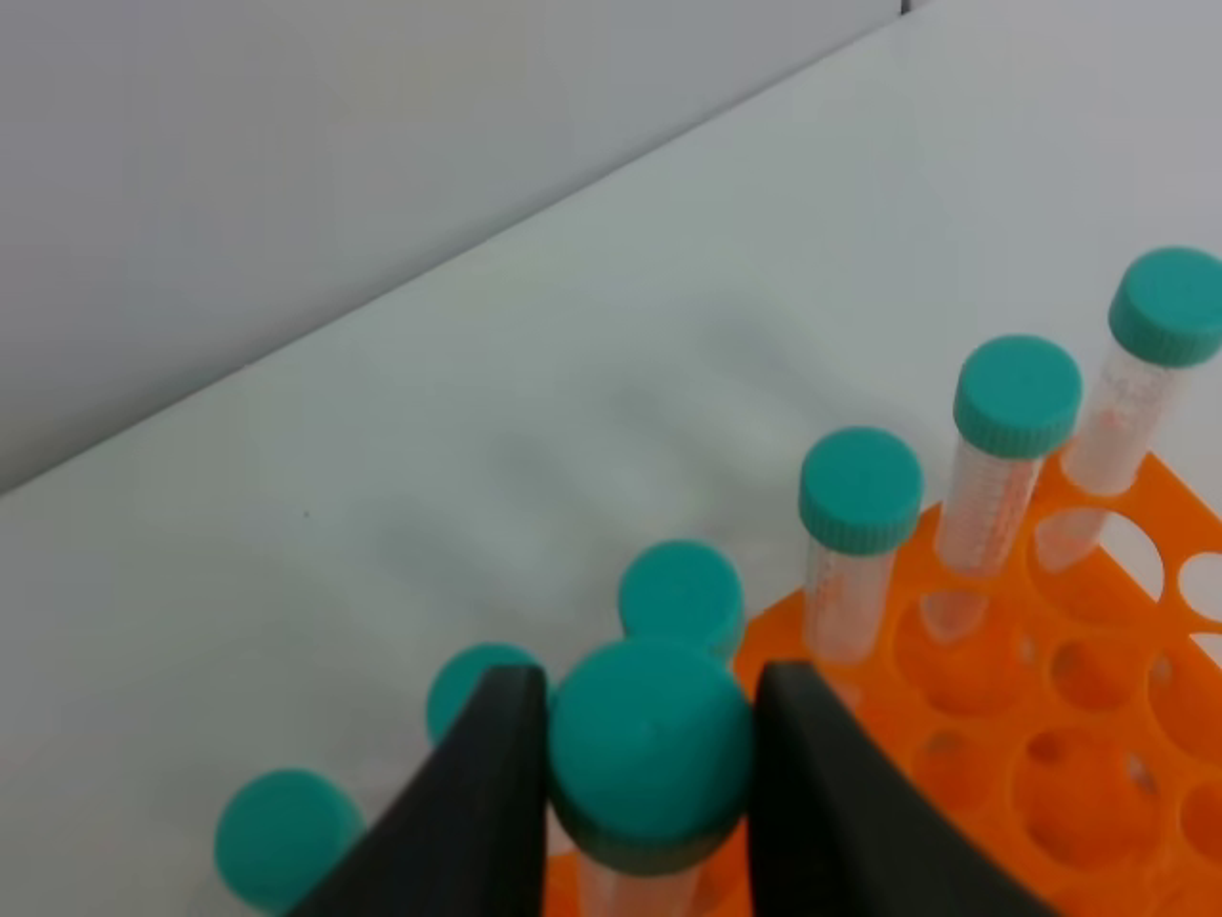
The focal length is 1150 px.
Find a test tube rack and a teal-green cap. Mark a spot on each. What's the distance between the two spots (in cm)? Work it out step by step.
Test tube rack: at (1072, 654), depth ≈ 25.3 cm
Teal-green cap: at (652, 749), depth ≈ 10.8 cm
Offset in the image plane ≈ 9.6 cm
Depth offset = 25.3 − 10.8 = 14.5 cm
Distance = √(offset in the image plane² + depth offset²) = √(9.6² + 14.5²) = 17.4 cm
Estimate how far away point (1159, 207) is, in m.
0.377
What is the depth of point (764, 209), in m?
0.396
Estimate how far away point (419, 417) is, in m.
0.362
